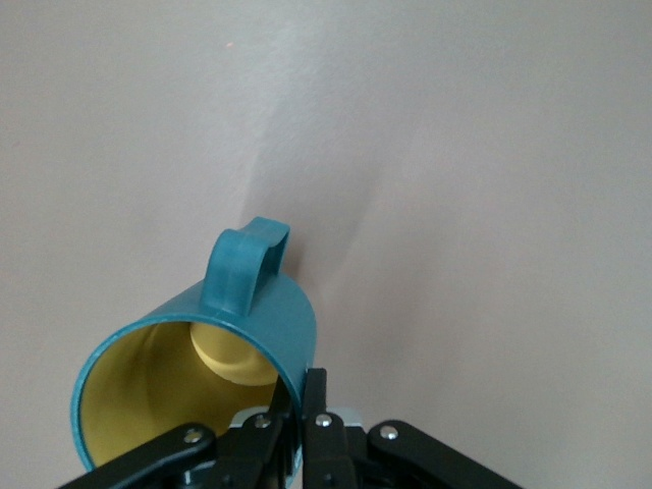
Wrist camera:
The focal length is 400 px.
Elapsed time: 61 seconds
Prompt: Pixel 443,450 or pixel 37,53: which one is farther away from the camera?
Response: pixel 37,53

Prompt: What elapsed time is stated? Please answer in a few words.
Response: 61 seconds

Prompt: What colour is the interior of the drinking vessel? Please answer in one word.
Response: Yellow

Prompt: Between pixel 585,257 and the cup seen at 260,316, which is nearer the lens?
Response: the cup seen at 260,316

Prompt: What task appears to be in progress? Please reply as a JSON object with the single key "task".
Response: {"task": "gripping a mug by its wall"}

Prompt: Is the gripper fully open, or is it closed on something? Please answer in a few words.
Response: Closed on an object

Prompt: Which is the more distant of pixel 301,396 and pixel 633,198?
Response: pixel 633,198

